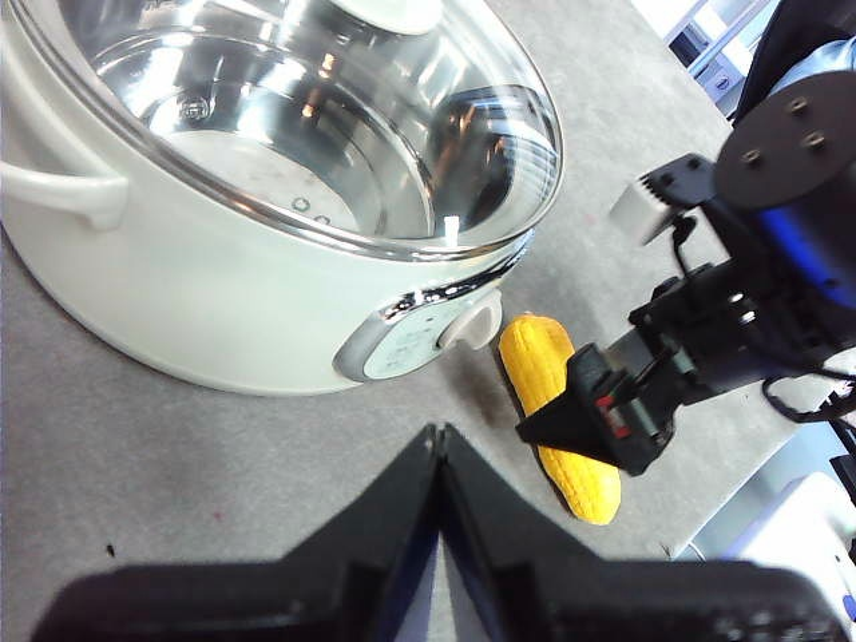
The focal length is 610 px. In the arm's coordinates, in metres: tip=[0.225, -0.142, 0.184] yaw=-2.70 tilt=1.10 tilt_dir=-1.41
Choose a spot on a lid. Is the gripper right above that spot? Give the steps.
Lid: at (361, 137)
Going straight down, the gripper lands at: (241, 619)
Offset right in the image ≈ 0.010 m
Offset up in the image ≈ 0.273 m
Image right, in the arm's axes = (cos(yaw), sin(yaw)) = (cos(-2.70), sin(-2.70)) = (-0.904, -0.427)
Image up, in the arm's axes = (-sin(yaw), cos(yaw)) = (0.427, -0.904)
Move = offset right × image right + offset up × image up = 0.010 × (-0.904, -0.427) + 0.273 × (0.427, -0.904) = (0.108, -0.251) m
Goal = tip + move = (0.225, -0.142) + (0.108, -0.251) = (0.333, -0.393) m
Length of the move = √(0.108² + (-0.251)²) = 0.273 m
Lined up (within 0.02 m)? 0.273 ≥ 0.02, so no
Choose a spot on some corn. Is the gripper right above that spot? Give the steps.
Corn: at (537, 348)
Going straight down, the gripper lands at: (241, 619)
Offset right in the image ≈ 0.146 m
Offset up in the image ≈ 0.163 m
Image right, in the arm's axes = (cos(yaw), sin(yaw)) = (cos(-2.70), sin(-2.70)) = (-0.904, -0.427)
Image up, in the arm's axes = (-sin(yaw), cos(yaw)) = (0.427, -0.904)
Move = offset right × image right + offset up × image up = 0.146 × (-0.904, -0.427) + 0.163 × (0.427, -0.904) = (-0.062, -0.210) m
Goal = tip + move = (0.225, -0.142) + (-0.062, -0.210) = (0.163, -0.352) m
Length of the move = √((-0.062)² + (-0.210)²) = 0.219 m
Lined up (within 0.02 m)? 0.219 ≥ 0.02, so no
